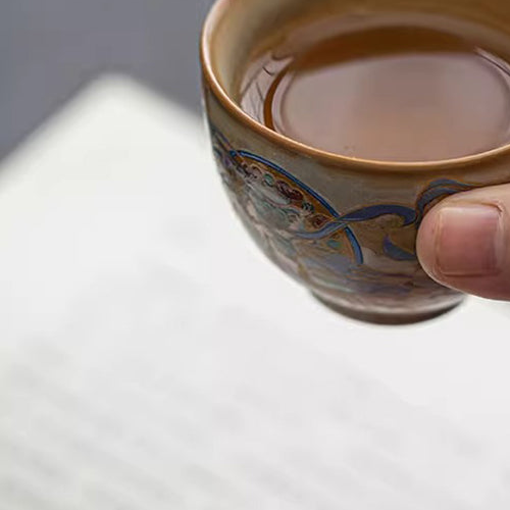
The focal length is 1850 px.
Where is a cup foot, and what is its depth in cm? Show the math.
Pixel: (385, 315)
Edge pixels: (314, 297), (458, 305)
Apparent span = √((458 − 314)² + (305 − 297)²) = 144 px
True span ≈ 2.8 cm
Depth = focal length × true span ÷ apparent span = 1850 × 2.8 ÷ 144 = 36.0 cm
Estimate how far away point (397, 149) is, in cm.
33.9
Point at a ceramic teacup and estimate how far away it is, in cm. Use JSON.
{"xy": [369, 195], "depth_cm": 30.5}
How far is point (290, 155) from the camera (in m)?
0.305
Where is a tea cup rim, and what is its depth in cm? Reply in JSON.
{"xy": [395, 165], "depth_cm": 30.1}
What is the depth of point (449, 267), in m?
0.309
